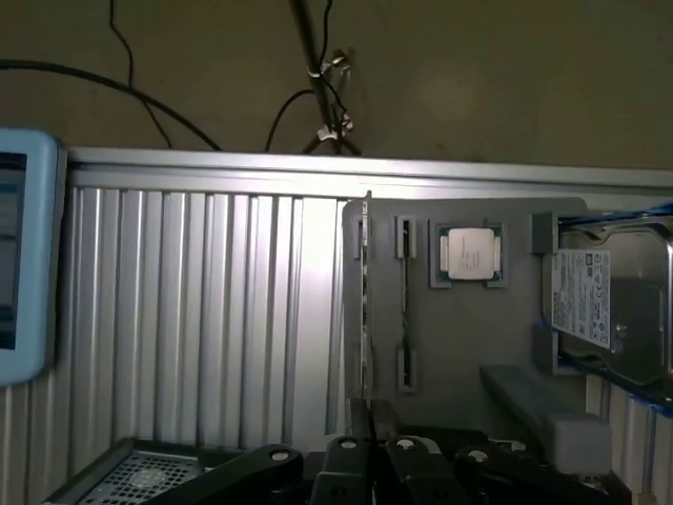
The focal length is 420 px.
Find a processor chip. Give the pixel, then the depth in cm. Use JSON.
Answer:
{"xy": [470, 254], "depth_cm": 34.0}

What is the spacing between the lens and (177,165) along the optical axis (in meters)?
0.370

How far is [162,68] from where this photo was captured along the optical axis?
4.041 ft

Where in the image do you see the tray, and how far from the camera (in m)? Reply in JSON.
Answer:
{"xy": [463, 348], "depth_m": 0.353}

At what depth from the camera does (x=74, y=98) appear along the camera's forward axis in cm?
124.7

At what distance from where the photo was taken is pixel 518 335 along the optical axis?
351 millimetres

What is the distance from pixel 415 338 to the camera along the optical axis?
35.5 cm

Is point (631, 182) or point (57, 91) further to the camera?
point (57, 91)

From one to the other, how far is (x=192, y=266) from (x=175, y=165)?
0.302 feet

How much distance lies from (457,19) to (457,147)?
1.239ft

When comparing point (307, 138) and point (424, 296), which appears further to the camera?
point (307, 138)

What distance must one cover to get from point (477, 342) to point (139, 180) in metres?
0.331

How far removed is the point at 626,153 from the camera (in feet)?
3.792

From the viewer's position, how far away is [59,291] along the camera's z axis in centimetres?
37.5

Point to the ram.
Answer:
(365, 305)

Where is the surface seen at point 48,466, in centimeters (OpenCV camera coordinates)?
(-26.3, 19.2, 37.6)

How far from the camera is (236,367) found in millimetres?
370

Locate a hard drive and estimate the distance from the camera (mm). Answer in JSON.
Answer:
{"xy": [589, 300], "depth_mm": 273}

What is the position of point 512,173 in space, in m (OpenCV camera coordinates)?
(0.153, -0.073, 0.357)

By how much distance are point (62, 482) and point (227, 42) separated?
1201mm
